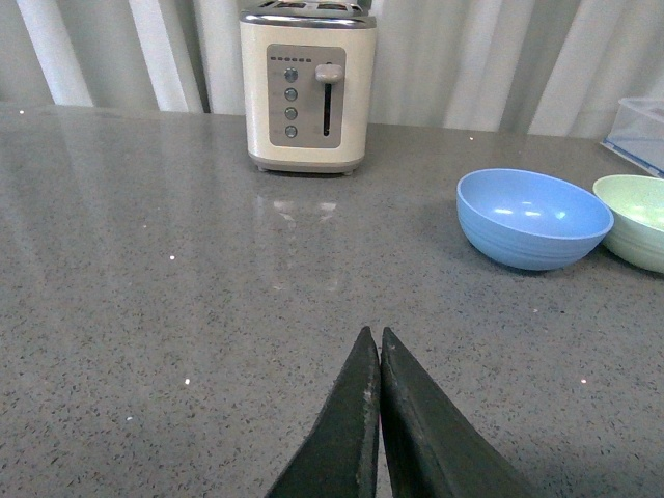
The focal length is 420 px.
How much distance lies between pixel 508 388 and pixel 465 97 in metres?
0.58

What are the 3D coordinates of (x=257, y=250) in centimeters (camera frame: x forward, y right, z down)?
(38.4, -6.8, -0.4)

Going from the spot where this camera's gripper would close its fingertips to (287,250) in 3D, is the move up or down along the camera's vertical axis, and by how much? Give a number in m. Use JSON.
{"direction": "up", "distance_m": 0.026}

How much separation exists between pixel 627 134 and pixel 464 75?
0.27 meters

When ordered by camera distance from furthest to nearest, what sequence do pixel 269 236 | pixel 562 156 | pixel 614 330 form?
pixel 562 156
pixel 269 236
pixel 614 330

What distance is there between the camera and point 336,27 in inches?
16.47

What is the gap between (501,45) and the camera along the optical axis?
648 mm

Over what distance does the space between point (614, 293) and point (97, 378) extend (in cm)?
40.3

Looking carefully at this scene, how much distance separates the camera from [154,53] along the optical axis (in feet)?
2.23

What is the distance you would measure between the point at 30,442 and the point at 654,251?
18.44 inches

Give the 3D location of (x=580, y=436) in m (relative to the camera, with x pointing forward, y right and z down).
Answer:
(0.236, 0.143, 0.104)

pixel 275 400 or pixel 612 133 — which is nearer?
pixel 275 400

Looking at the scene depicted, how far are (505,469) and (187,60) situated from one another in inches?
30.58

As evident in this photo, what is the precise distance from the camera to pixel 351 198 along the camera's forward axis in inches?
19.08

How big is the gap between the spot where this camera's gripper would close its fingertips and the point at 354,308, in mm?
221

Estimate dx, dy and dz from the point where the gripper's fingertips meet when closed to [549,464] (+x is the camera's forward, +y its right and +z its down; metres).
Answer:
(0.120, 0.109, 0.092)

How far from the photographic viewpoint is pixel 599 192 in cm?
41.0

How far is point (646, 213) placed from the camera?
431 millimetres

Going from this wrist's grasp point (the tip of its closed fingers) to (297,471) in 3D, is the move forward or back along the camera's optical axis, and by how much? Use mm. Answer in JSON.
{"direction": "back", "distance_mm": 42}

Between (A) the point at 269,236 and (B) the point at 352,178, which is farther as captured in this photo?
(B) the point at 352,178

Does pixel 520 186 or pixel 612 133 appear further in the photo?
pixel 612 133

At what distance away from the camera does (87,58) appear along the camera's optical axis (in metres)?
0.71

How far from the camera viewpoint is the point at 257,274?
13.90 inches

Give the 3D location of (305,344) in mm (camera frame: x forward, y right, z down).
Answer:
(287, -18, 62)

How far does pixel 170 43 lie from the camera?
66.0cm

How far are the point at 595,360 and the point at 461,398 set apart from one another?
11.0cm

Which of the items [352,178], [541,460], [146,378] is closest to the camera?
[541,460]
